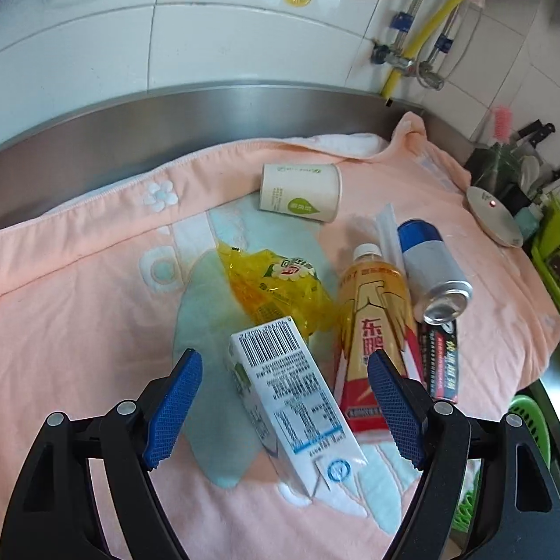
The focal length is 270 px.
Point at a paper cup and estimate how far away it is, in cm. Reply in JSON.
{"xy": [308, 192], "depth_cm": 27.3}
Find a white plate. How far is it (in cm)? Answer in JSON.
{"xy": [496, 221], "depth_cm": 48.2}
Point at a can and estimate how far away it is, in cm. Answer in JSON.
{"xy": [440, 288], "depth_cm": 20.8}
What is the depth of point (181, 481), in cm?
14.2
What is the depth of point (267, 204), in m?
0.29
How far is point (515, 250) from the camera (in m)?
0.44
